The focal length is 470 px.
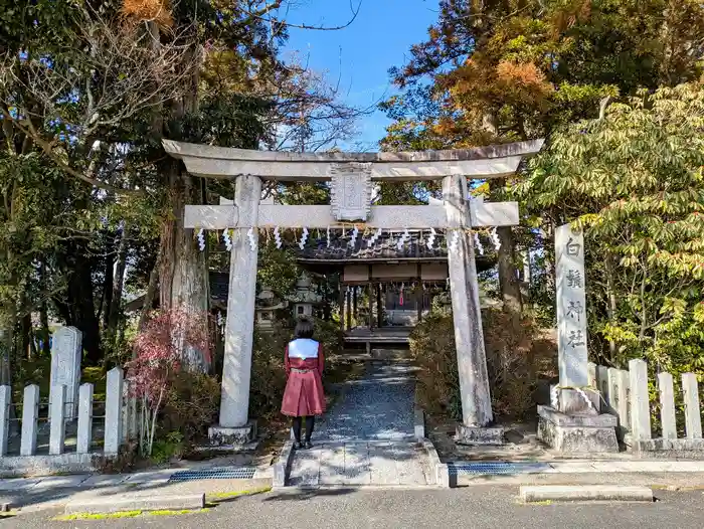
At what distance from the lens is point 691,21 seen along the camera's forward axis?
9.48 m

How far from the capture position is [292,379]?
20.0 feet

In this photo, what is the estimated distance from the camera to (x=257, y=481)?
5328 mm

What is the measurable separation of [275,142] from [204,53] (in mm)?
2651

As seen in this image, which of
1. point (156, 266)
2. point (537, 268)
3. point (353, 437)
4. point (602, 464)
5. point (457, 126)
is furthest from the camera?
point (537, 268)

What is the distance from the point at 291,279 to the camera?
13.9 metres

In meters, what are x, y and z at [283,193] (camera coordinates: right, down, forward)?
(-1.73, -1.78, 11.72)

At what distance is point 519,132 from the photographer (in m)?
10.6

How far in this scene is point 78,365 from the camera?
729 centimetres

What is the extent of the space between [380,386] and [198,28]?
27.4 feet

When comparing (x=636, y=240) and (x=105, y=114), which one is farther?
(x=105, y=114)

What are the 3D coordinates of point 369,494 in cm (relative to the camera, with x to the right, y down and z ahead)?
(19, 242, 491)

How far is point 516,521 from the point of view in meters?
4.21

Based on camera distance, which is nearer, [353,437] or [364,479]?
[364,479]

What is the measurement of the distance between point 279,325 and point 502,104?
7034 millimetres

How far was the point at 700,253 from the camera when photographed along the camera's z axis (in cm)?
607

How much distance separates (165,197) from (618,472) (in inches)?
300

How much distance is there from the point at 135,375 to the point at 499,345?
5.47 metres

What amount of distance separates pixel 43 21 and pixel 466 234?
22.5ft

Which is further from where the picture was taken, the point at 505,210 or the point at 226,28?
the point at 226,28

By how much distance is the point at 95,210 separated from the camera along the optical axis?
7.38 meters

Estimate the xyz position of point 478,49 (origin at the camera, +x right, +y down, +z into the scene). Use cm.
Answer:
(275, -468, 1017)

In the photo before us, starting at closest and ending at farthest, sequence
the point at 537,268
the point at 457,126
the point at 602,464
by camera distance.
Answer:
the point at 602,464 → the point at 457,126 → the point at 537,268
